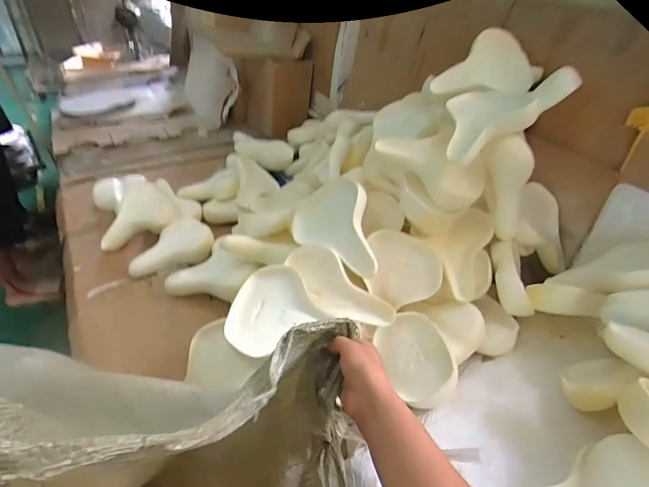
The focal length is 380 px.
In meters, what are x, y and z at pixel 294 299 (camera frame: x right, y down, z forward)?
(-0.059, 0.110, 0.748)

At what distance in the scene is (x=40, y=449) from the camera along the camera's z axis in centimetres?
17.6

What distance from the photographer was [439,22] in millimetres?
1237

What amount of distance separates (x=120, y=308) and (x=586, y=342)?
1.119 metres

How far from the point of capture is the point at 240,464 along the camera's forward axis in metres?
0.611

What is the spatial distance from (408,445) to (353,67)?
1563 mm

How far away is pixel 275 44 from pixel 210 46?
395 millimetres

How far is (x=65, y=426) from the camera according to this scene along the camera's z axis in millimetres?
487

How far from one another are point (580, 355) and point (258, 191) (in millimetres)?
1003

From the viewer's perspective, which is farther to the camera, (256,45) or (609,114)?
(256,45)

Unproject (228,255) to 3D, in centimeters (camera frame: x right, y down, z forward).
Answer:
(-24.4, 3.1, 96.1)

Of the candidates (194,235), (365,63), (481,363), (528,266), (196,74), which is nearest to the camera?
(481,363)

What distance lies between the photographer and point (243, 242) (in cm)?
95.2

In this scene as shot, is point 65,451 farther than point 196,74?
No

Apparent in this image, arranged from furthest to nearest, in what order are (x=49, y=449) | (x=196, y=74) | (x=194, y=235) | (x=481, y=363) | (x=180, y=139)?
(x=196, y=74)
(x=180, y=139)
(x=194, y=235)
(x=481, y=363)
(x=49, y=449)

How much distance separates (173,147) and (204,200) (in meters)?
0.522

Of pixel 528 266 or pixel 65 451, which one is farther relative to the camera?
pixel 528 266

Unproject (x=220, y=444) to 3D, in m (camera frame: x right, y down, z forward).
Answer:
(-0.172, 0.333, 0.630)

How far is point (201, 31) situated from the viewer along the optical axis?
2.223 m

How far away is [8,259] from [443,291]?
77.76 inches

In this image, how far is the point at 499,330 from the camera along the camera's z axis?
876 millimetres

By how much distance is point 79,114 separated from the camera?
1805 millimetres

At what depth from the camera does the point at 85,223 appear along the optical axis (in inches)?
50.12
